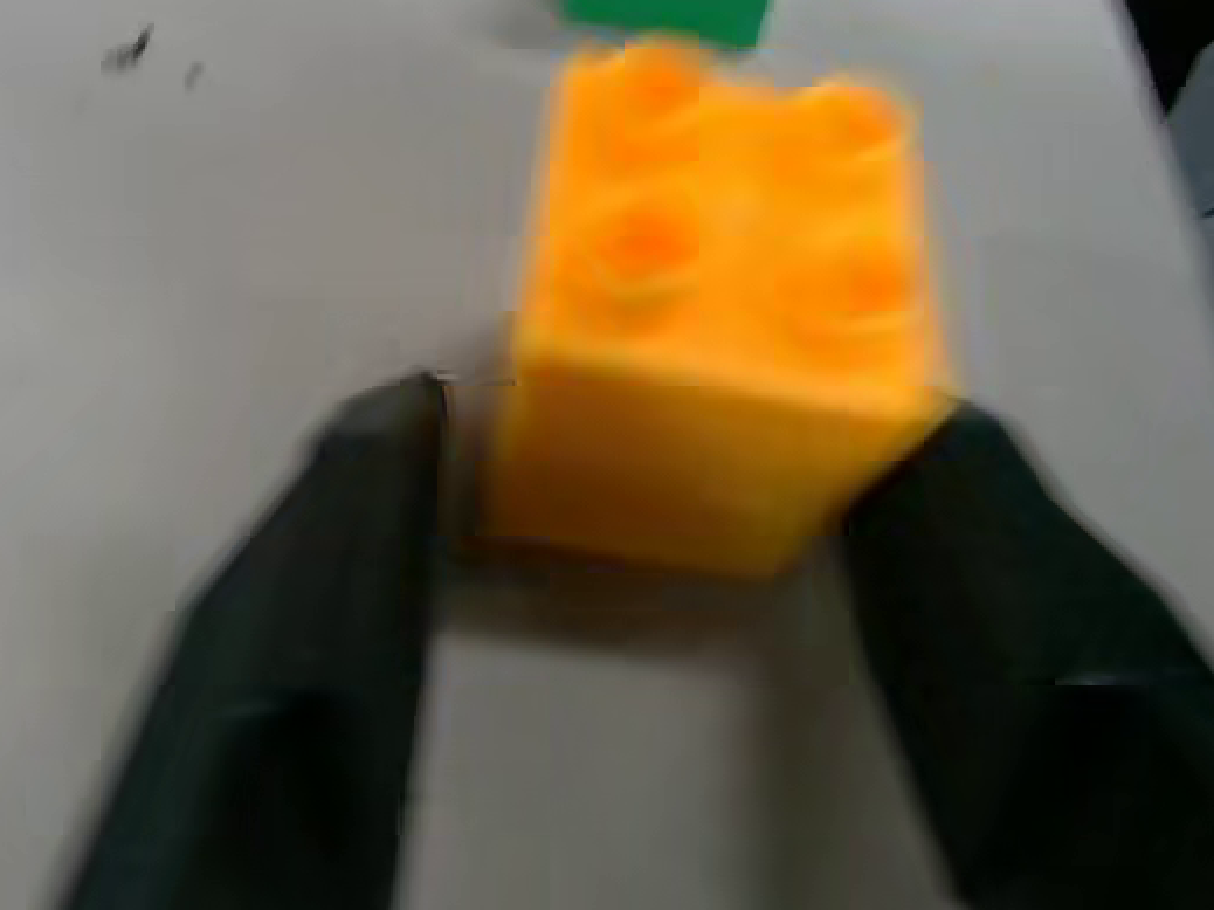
The estimated width of the orange cube at pixel (723, 359) is 3.6 centimeters.
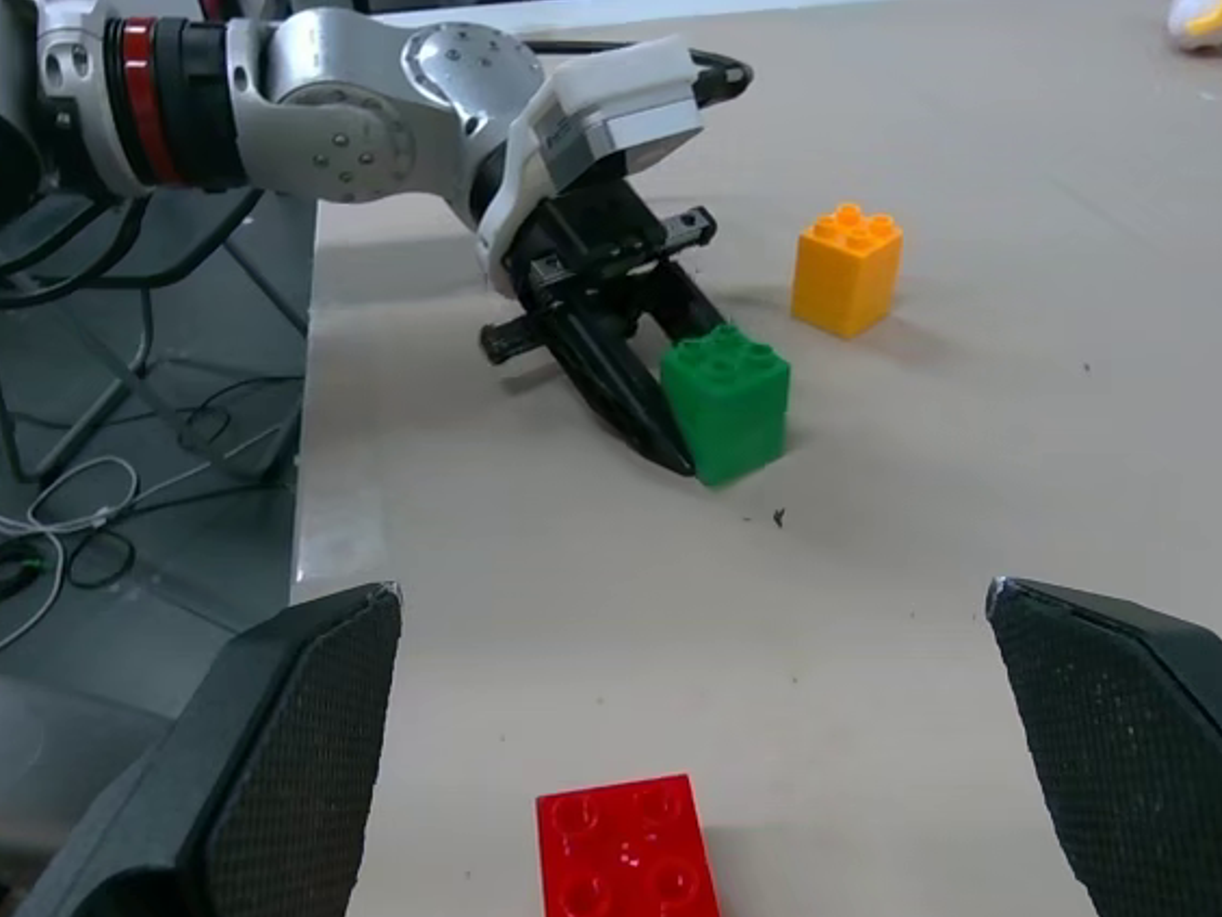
The estimated width of the studded green cube at pixel (724, 380) is 3.8 centimeters.
